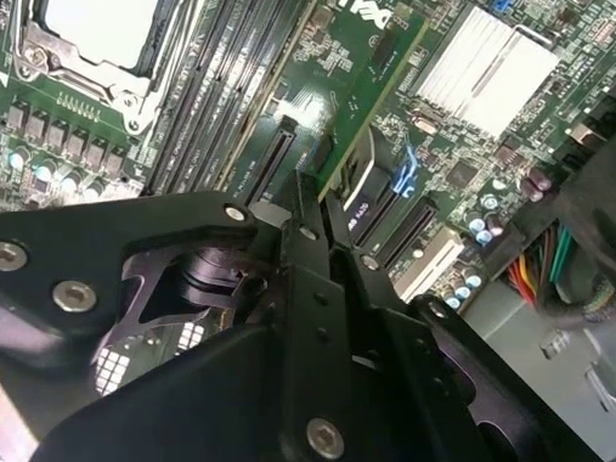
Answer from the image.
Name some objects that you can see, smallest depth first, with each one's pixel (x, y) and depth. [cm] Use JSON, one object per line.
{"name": "silver metal heatsink", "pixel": [489, 69], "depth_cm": 20.0}
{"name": "black expansion slot", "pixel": [277, 148], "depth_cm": 23.6}
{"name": "black memory slot", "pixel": [424, 210], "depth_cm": 24.0}
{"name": "black memory slot", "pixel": [361, 234], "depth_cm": 25.7}

